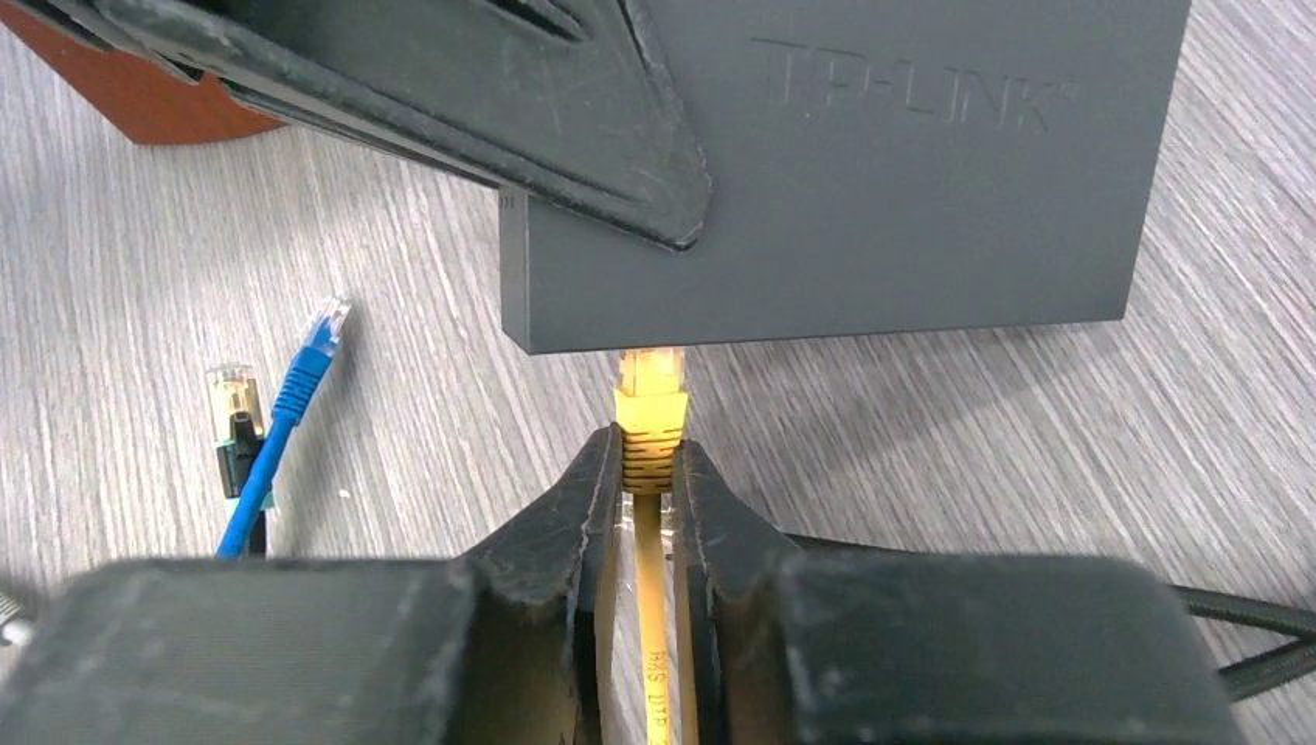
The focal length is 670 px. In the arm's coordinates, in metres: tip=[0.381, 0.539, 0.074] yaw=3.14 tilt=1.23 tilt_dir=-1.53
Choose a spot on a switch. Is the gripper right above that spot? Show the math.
Switch: at (869, 171)
Where the gripper would land: (647, 450)
Gap right in the image ≈ 0.047 m
Gap up in the image ≈ 0.045 m
Image right, in the arm's axes = (cos(yaw), sin(yaw)) = (cos(3.14), sin(3.14)) = (-1.000, 0.002)
Image up, in the arm's axes = (-sin(yaw), cos(yaw)) = (-0.002, -1.000)
Move = gap right × image right + gap up × image up = 0.047 × (-1.000, 0.002) + 0.045 × (-0.002, -1.000) = (-0.047, -0.045) m
Target = tip + move = (0.381, 0.539) + (-0.047, -0.045) = (0.334, 0.494) m
Distance to move = √((-0.047)² + (-0.045)²) = 0.065 m
Lined up (within 0.02 m)? 0.065 ≥ 0.02, so no
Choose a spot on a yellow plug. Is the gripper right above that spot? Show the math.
Yellow plug: at (647, 405)
Where the gripper would land: (647, 450)
Gap right in the image ≈ 0.002 m
Gap up in the image ≈ 0.007 m
Image right, in the arm's axes = (cos(yaw), sin(yaw)) = (cos(3.14), sin(3.14)) = (-1.000, 0.002)
Image up, in the arm's axes = (-sin(yaw), cos(yaw)) = (-0.002, -1.000)
Move = gap right × image right + gap up × image up = 0.002 × (-1.000, 0.002) + 0.007 × (-0.002, -1.000) = (-0.002, -0.007) m
Target = tip + move = (0.381, 0.539) + (-0.002, -0.007) = (0.379, 0.532) m
Distance to move = √((-0.002)² + (-0.007)²) = 0.007 m
Lined up (within 0.02 m)? 0.007 < 0.02, so yes
